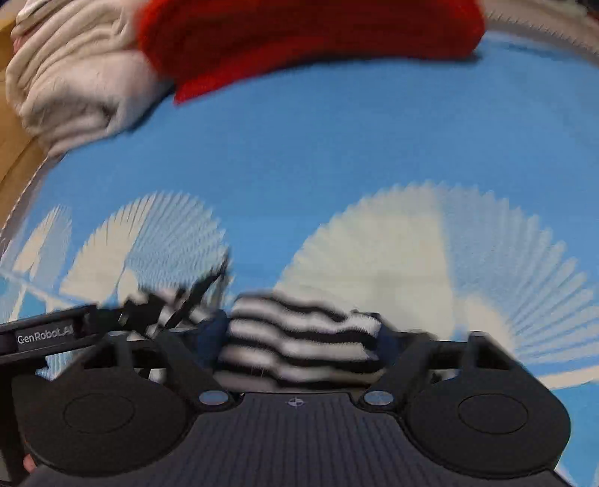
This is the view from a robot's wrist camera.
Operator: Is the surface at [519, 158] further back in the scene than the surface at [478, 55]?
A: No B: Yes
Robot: A: No
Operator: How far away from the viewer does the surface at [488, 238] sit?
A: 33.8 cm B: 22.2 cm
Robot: B: 22.2 cm
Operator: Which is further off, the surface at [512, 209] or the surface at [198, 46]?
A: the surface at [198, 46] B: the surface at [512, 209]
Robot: A: the surface at [198, 46]
